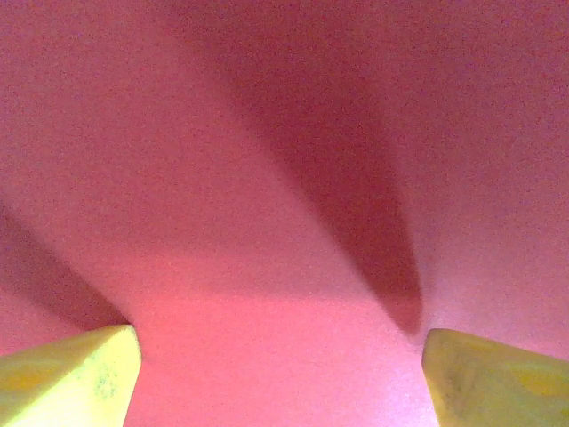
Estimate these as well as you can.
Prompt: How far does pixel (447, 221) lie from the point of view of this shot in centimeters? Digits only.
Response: 7.9

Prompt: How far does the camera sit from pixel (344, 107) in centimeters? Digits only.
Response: 6.8

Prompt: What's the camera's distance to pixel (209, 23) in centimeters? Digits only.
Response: 6.2

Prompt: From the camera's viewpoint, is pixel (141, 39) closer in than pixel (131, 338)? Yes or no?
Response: Yes.

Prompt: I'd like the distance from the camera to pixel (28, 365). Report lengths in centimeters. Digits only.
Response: 7.0

